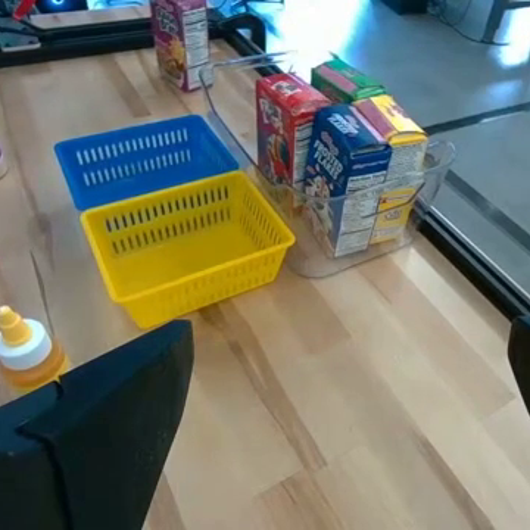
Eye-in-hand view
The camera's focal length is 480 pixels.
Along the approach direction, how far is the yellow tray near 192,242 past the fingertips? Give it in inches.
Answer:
13.8 in
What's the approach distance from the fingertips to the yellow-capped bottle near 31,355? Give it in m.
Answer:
0.139 m
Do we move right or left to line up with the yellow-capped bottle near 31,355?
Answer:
left
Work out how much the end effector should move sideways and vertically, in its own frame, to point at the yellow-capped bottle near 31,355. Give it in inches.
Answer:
left 6.8 in / down 3.5 in
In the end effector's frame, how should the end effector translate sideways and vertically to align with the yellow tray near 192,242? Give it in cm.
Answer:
left 13.3 cm / down 8.8 cm
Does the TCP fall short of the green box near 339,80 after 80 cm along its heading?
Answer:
no
